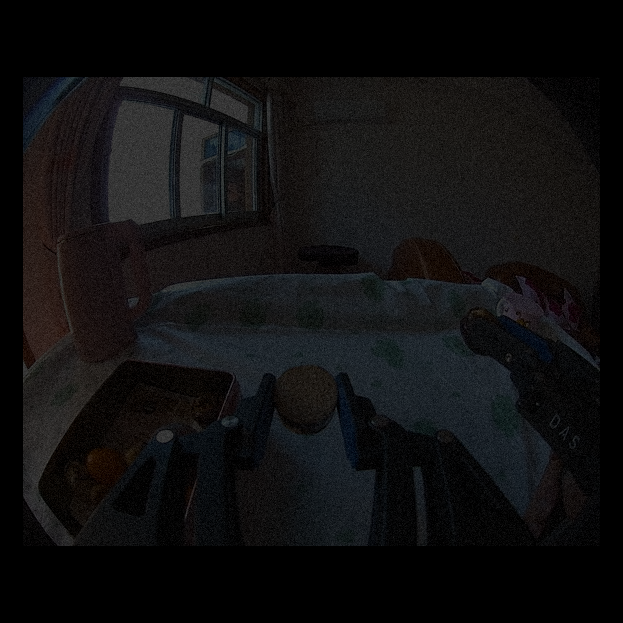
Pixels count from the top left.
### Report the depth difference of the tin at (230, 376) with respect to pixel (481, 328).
Roughly 77 millimetres farther from the camera.

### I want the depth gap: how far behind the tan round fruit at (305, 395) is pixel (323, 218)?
2174 millimetres more distance.

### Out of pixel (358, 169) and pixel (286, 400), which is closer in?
Should be pixel (286, 400).

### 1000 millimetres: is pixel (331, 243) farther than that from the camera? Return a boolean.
True

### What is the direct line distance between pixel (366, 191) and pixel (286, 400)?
roughly 2505 millimetres

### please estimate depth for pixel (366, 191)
I'd say 2016 millimetres.

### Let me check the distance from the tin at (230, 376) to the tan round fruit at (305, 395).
103 millimetres or so.

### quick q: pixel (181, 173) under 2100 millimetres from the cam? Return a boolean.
True

